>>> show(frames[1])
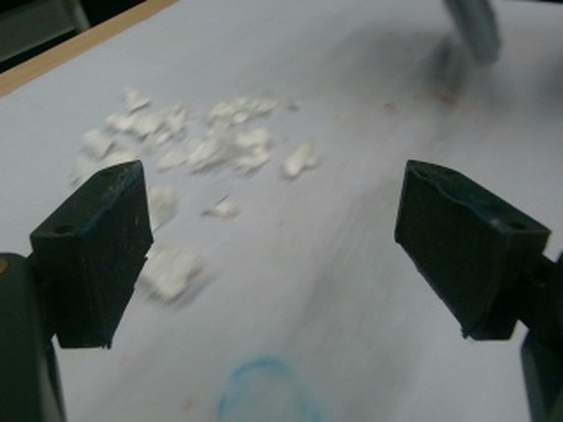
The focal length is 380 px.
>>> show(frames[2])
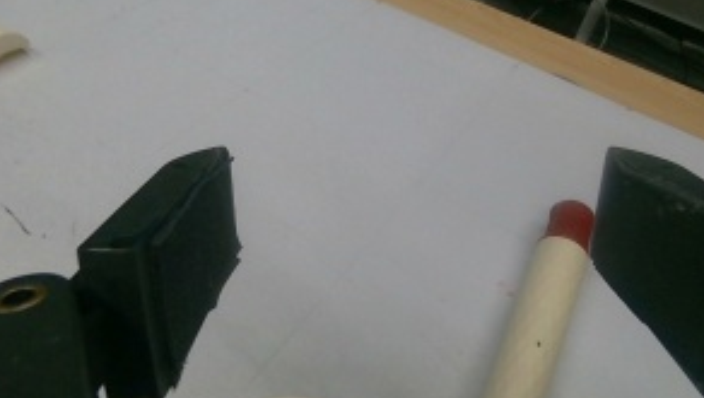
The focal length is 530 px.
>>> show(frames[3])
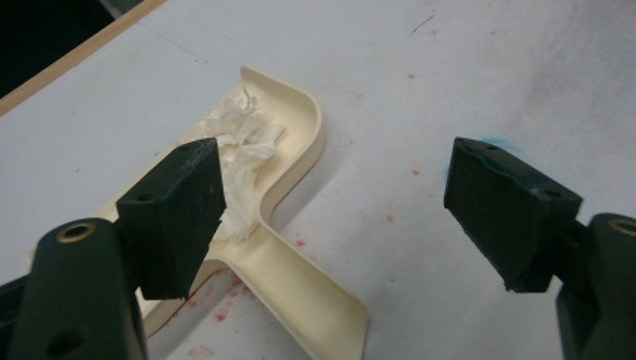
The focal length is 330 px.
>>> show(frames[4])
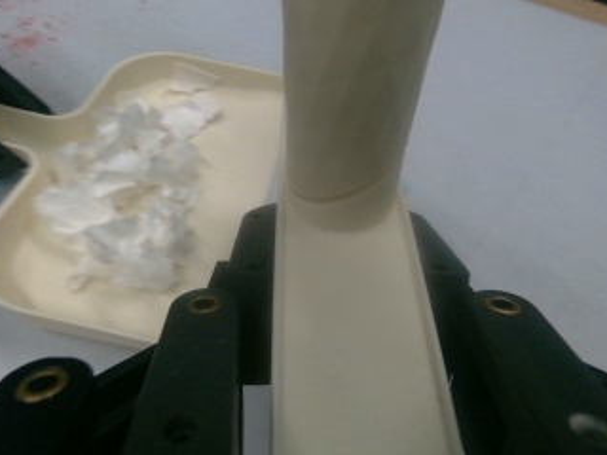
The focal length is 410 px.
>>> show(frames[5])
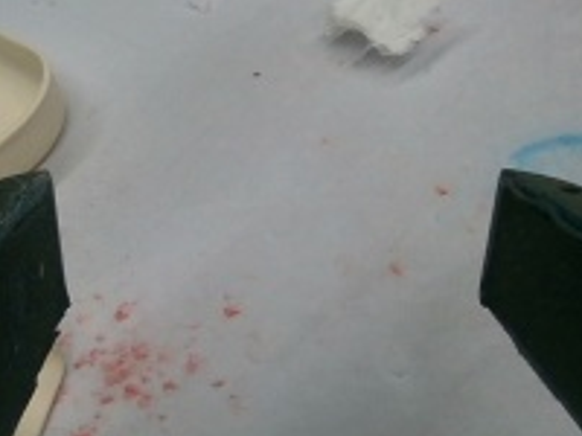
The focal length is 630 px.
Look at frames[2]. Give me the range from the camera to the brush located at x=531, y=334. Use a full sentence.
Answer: The brush located at x=531, y=334 appears at a camera distance of 204 mm.
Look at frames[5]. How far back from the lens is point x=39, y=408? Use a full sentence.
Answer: Relative to the camera, point x=39, y=408 sits at a depth of 162 mm.
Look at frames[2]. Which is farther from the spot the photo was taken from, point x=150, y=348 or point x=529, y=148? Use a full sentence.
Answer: Of point x=150, y=348 and point x=529, y=148, the one farther from the camera is point x=529, y=148.
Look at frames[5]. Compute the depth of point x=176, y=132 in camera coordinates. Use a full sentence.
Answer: The estimated depth of point x=176, y=132 from the camera is 220 mm.
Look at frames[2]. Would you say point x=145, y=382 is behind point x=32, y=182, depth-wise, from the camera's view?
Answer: no
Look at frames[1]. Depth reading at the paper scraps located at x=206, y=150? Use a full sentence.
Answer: In camera coordinates, the paper scraps located at x=206, y=150 have a depth of 294 mm.
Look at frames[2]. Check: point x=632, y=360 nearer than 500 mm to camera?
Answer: yes
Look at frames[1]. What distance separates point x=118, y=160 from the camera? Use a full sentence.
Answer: The estimated depth of point x=118, y=160 from the camera is 290 mm.
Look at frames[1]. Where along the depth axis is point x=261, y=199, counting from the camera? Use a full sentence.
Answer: The distance from the camera to point x=261, y=199 comes out to 257 mm.
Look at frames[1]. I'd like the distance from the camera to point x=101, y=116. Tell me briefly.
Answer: Looking through the camera, point x=101, y=116 is about 332 mm away.
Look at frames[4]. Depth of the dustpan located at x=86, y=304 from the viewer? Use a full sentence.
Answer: The distance from the camera to the dustpan located at x=86, y=304 is 171 mm.
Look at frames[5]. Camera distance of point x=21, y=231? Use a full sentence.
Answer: Seen from the camera, point x=21, y=231 lies at a depth of 90 mm.
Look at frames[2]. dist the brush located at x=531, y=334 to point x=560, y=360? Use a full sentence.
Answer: The distance of the brush located at x=531, y=334 from point x=560, y=360 is about 25 mm.
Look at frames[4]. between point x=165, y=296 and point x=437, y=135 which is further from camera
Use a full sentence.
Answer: Of point x=165, y=296 and point x=437, y=135, the more remote from the camera is point x=437, y=135.
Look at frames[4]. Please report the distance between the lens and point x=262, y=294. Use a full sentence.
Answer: The distance from the camera to point x=262, y=294 comes out to 81 mm.
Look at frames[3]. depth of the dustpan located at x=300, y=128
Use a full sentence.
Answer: From the lens, the dustpan located at x=300, y=128 is about 204 mm away.
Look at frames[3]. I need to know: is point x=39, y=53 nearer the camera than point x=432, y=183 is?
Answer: no
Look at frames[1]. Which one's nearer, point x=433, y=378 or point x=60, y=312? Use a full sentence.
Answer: Looking at point x=433, y=378 and point x=60, y=312, what sits nearer the lens is point x=60, y=312.
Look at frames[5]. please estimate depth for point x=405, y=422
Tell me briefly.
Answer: Looking through the camera, point x=405, y=422 is about 146 mm away.
